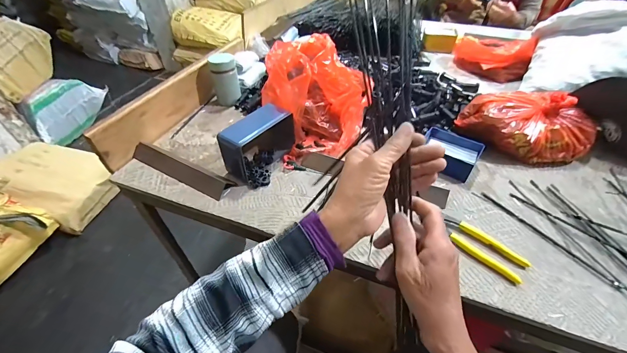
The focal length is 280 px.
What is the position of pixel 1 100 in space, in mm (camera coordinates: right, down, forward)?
(-1851, -447, 1686)

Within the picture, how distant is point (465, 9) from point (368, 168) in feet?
5.581

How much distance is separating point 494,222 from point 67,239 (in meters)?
1.890

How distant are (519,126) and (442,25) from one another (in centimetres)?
80.0

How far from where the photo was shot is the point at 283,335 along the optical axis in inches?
29.08

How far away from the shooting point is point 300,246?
0.253m

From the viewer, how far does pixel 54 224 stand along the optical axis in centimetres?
142.2

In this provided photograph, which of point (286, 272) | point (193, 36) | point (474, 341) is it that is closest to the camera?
point (286, 272)

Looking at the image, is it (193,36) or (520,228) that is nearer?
(520,228)

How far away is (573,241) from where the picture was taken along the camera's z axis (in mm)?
465

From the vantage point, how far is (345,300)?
3.729 feet

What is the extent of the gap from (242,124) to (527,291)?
529 millimetres

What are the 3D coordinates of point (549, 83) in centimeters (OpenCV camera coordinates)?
(62.4, -24.6, 75.4)

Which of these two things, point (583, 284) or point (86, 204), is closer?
point (583, 284)

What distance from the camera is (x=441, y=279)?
0.254 m

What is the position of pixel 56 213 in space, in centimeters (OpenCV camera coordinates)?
(-131.5, 18.6, 145.4)

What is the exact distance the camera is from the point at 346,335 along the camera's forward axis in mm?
1113

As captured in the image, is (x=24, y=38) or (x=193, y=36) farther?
(x=193, y=36)

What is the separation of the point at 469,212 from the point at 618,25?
25.88 inches

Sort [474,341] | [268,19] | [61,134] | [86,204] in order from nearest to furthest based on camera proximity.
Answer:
[474,341] < [268,19] < [86,204] < [61,134]

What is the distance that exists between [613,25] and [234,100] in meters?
0.967

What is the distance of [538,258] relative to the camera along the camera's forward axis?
1.467ft

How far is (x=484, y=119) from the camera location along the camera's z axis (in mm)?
600
